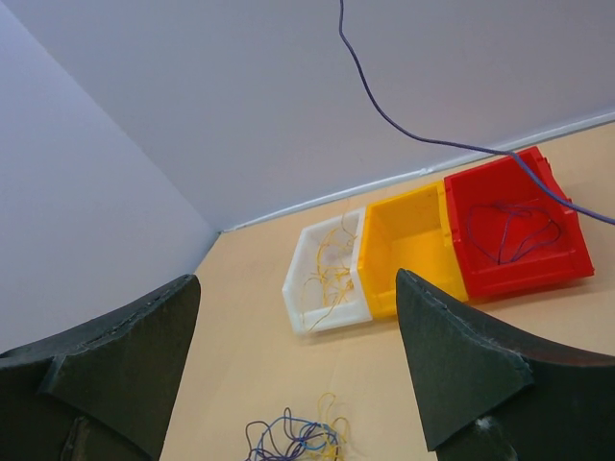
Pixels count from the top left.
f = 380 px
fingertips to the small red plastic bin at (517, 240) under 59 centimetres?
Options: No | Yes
Yes
